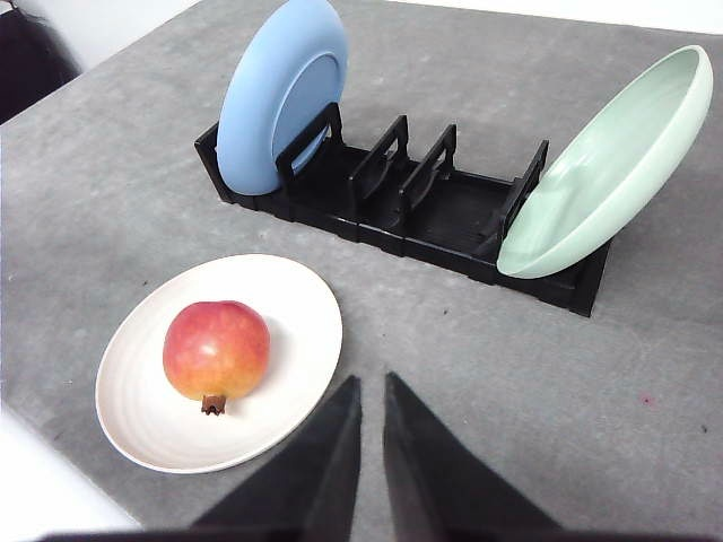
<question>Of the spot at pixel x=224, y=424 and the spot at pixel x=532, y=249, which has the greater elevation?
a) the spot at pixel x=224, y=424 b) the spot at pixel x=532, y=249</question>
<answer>b</answer>
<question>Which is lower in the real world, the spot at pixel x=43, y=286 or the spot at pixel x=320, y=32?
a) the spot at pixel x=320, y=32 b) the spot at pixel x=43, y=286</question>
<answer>b</answer>
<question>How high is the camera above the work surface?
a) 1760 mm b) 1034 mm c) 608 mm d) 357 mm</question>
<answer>d</answer>
